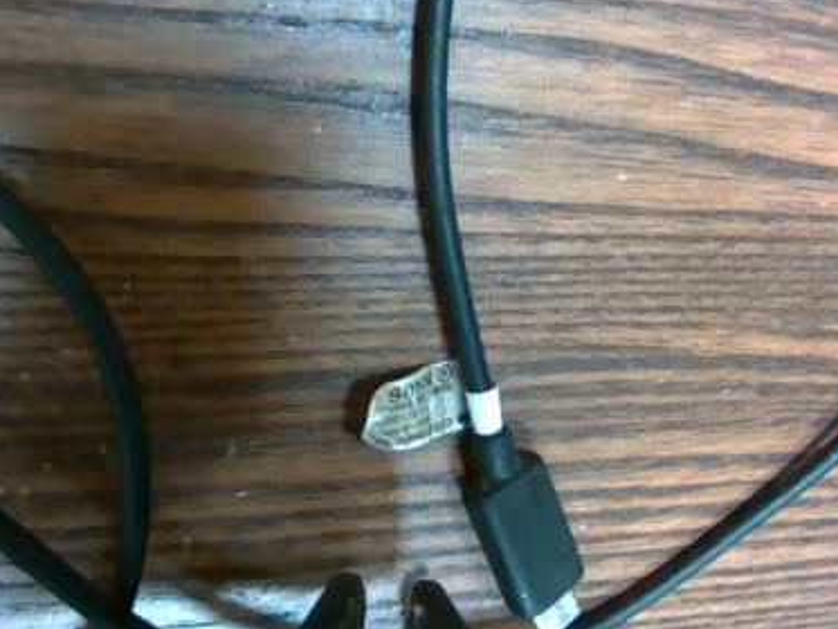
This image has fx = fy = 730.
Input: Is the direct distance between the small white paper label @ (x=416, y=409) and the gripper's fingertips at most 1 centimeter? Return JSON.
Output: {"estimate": false}
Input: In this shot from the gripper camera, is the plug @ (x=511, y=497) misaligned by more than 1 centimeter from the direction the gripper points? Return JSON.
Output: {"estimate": true}
